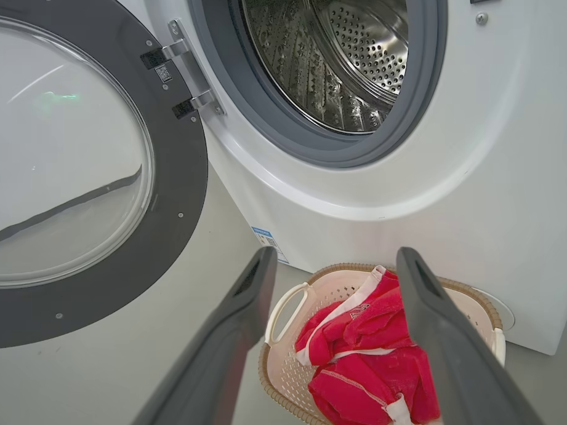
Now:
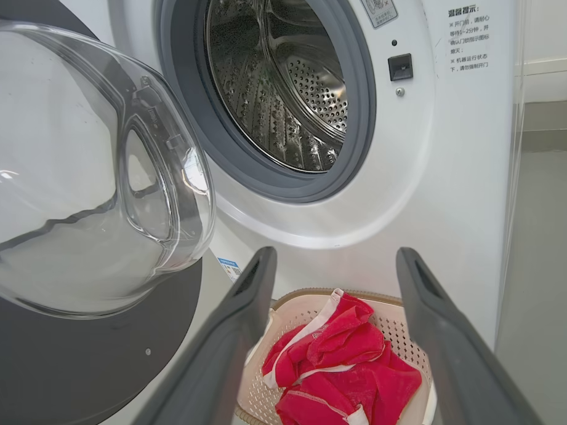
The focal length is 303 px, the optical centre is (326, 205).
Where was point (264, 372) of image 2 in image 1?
[297, 348]
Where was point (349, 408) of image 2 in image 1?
[388, 397]
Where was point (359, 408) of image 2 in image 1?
[399, 397]
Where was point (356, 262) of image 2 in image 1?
[403, 236]
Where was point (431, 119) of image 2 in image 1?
[525, 52]
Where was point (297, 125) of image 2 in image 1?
[338, 83]
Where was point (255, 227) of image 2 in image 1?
[289, 194]
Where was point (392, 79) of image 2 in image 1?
[472, 1]
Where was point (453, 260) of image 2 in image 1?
[528, 239]
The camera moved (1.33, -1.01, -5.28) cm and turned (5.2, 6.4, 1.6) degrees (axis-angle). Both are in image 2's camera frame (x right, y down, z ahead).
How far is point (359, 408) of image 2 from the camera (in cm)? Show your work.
Match in image 1: (399, 397)
Lens distortion: small
Corrected for the turn = (399, 397) rotated by (-5.2, -6.4, -1.6) degrees = (373, 431)
Disparity in y = 431 − 408 = 23 px
Pixels from centre = 431 − 205 = 226 px
Depth = (focal length × move down − pixels from centre × move ahead) ÷ disparity = (303 × (-1.01) − 226 × (-5.28)) ÷ 23 = (-306.03 − (-1193.28)) ÷ 23 = 887.25 ÷ 23 = 38.6 cm
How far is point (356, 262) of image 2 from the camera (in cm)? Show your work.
Match in image 1: (403, 236)
Lens distortion: small
Corrected for the turn = (403, 236) rotated by (-5.2, -6.4, -1.6) degrees = (370, 261)
Disparity in x = 370 − 356 = 14 px
Pixels from centre = 370 − 326 = 44 px
Depth = (focal length × move right − pixels from centre × move ahead) ÷ disparity = (303 × 1.33 − 44 × (-5.28)) ÷ 14 = (402.99 − (-232.32)) ÷ 14 = 635.31 ÷ 14 = 45.4 cm
